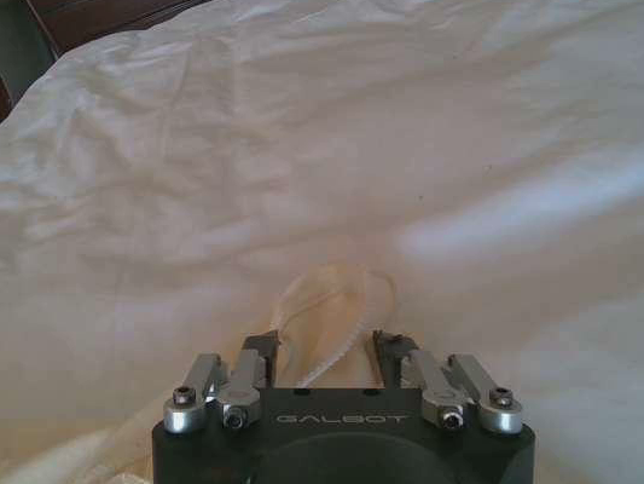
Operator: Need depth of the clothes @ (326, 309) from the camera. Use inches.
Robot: 10.6in.
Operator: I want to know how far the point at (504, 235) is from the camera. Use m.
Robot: 0.288m.
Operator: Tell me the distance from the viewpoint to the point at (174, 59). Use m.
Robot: 0.846m.
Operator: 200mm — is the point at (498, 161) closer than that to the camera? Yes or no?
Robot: No.
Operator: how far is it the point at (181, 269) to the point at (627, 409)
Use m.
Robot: 0.278m.
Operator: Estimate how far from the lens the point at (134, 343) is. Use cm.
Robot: 30.3cm.
